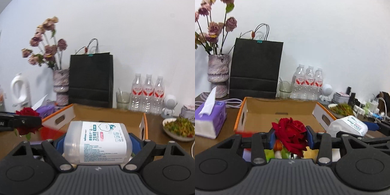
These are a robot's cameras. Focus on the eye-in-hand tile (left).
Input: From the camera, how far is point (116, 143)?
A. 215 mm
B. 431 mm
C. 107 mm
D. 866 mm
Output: C. 107 mm
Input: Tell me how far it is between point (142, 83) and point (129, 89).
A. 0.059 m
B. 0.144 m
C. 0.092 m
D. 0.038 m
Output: C. 0.092 m
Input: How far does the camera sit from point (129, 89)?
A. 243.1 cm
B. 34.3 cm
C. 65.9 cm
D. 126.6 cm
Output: C. 65.9 cm
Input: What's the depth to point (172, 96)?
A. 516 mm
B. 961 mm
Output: A. 516 mm
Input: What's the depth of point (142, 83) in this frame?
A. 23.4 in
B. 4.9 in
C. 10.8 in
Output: A. 23.4 in
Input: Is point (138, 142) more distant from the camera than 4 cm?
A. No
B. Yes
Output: B. Yes
